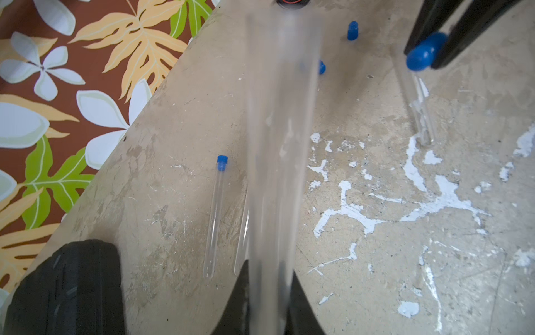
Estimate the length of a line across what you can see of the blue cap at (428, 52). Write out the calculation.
Actual size ≈ 1.3 cm
Edges: (420, 43), (434, 59)
Size in the image = sqrt((434 - 420)^2 + (59 - 43)^2) = 21 px
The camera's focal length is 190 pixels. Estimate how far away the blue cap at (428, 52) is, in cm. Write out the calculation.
Distance from the camera = focal length * actual size / size in the image = 190 * 1.3 / 21 = 11.8 cm
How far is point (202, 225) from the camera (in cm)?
27.8
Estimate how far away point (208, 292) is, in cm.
24.0
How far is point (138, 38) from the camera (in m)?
0.419
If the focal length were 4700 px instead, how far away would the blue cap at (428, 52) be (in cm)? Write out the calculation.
Distance from the camera = focal length * actual size / size in the image = 4700 * 1.3 / 21 = 291.0 cm
